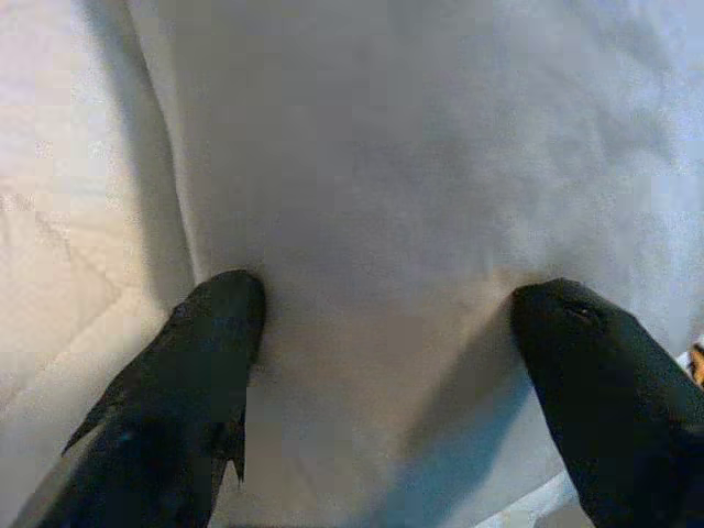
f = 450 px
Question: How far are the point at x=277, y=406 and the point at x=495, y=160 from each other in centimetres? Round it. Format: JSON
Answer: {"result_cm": 7}

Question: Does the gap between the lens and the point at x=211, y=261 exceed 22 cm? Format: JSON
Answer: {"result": false}

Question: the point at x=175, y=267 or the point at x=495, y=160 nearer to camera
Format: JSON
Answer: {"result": "point at x=495, y=160"}

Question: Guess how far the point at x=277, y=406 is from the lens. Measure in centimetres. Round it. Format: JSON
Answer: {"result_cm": 10}

